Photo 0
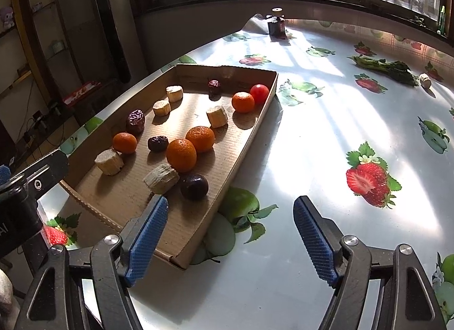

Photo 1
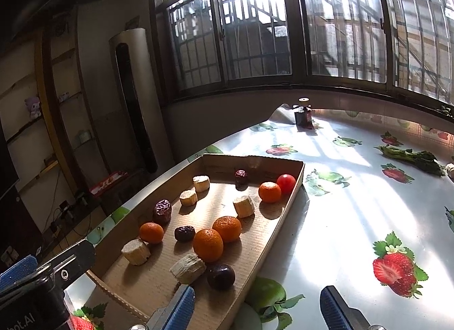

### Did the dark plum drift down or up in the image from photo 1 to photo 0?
up

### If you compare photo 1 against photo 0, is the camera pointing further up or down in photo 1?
up

